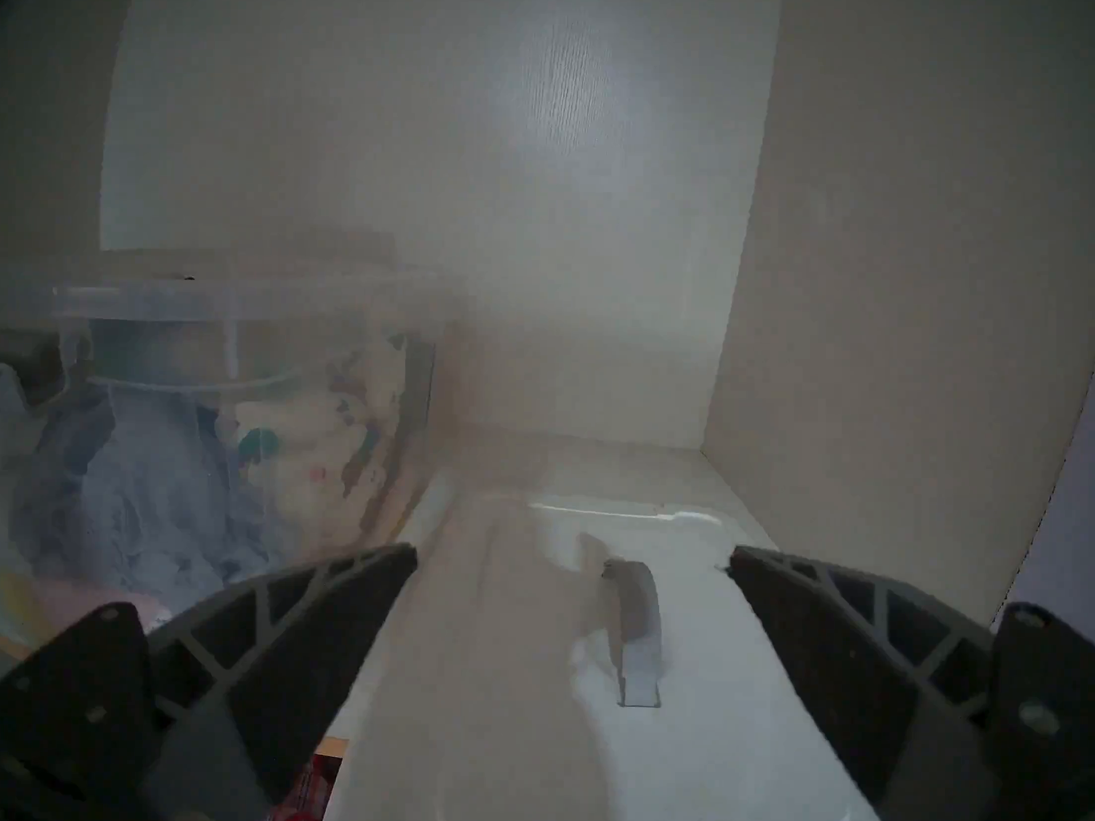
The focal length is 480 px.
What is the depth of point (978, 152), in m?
0.27
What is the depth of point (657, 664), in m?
0.28
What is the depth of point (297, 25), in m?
0.54
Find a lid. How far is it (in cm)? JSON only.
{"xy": [501, 776], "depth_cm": 21.7}
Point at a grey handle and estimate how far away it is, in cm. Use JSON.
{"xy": [638, 598], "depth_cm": 30.7}
